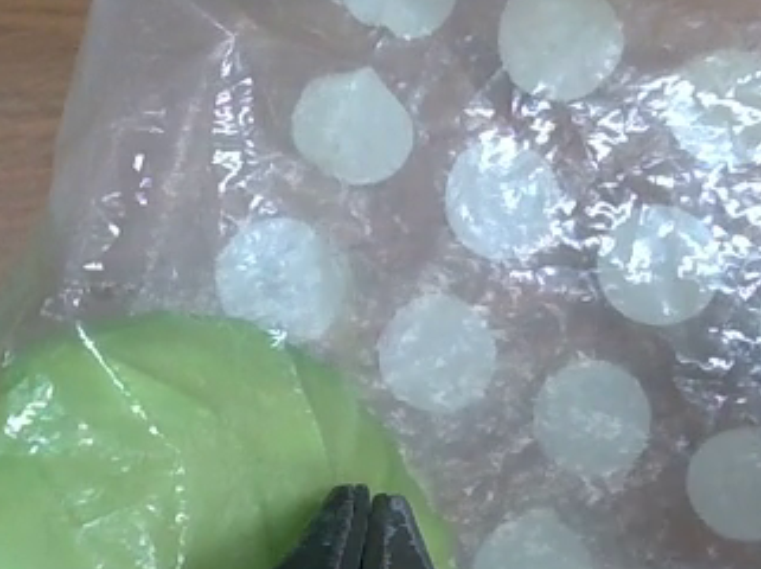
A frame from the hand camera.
### The green fruit at (145, 463): left or right of the hand?
left

